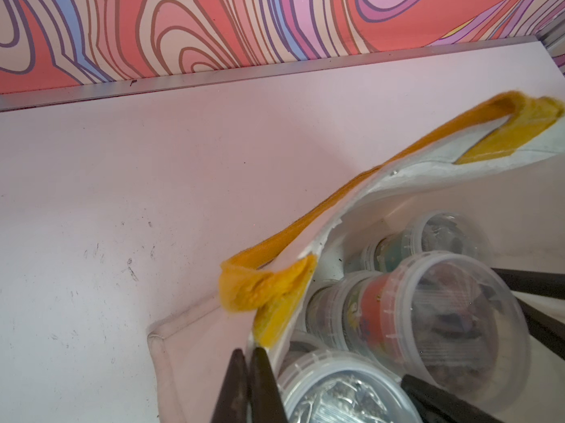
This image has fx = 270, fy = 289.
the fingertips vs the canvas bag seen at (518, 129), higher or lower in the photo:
lower
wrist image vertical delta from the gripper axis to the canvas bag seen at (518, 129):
6.2 centimeters up
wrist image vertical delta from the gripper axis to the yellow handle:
2.4 centimeters up
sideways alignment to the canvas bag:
13.9 centimeters to the right
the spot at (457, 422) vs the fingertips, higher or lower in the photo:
lower
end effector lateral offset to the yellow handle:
0.3 centimeters to the right
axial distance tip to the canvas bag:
7.7 centimeters
